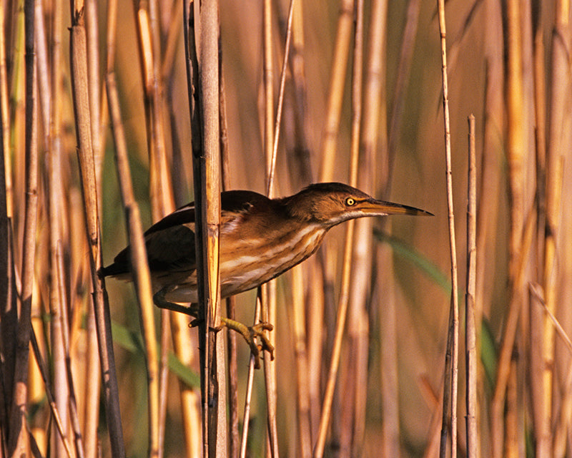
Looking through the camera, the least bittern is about 80.1 cm away.
